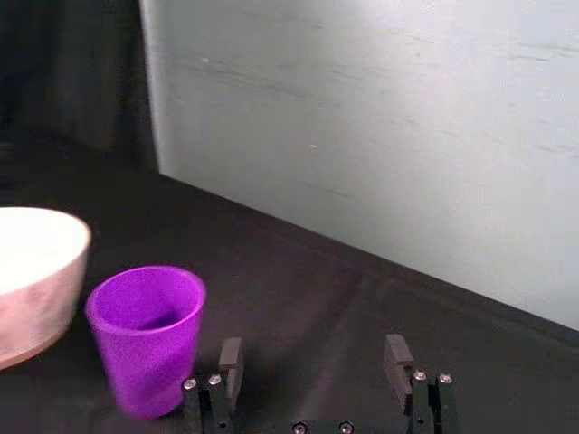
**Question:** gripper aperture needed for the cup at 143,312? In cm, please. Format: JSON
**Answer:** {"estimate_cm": 6.1}

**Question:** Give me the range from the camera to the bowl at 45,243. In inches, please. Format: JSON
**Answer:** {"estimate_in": 12.1}

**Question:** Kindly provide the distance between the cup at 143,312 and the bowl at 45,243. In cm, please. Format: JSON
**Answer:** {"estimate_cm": 13.1}

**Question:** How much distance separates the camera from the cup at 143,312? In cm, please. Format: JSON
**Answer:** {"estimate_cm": 24.9}

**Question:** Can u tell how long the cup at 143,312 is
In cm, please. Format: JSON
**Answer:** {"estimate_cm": 9.7}

